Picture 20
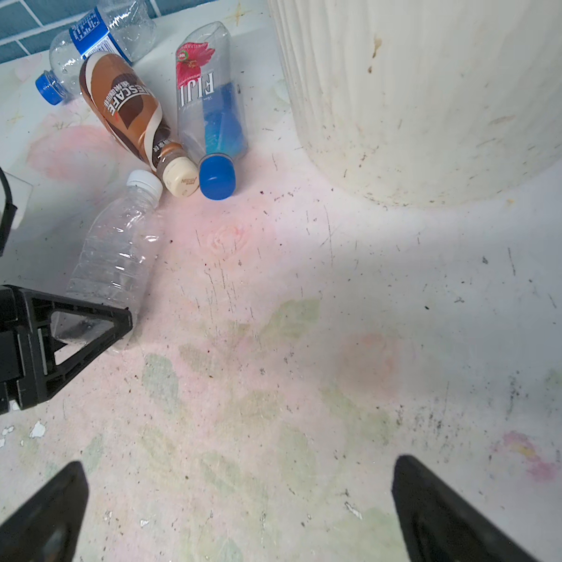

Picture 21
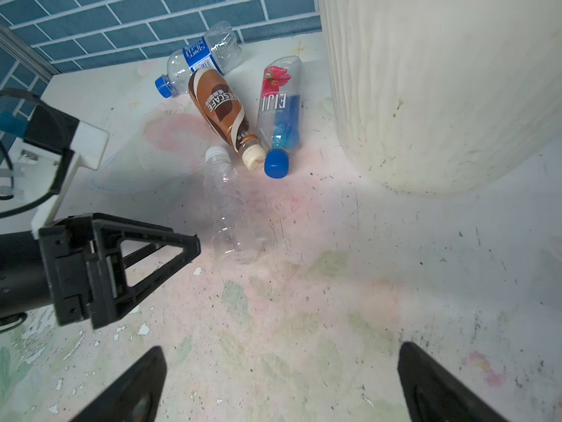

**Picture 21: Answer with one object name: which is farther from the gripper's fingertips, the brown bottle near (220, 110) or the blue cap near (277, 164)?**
the brown bottle

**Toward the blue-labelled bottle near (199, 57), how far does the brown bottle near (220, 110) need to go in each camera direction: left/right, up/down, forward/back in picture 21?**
left: 4.8 cm, then up: 10.6 cm, then forward: 6.0 cm

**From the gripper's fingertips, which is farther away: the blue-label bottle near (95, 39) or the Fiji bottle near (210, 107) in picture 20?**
the blue-label bottle

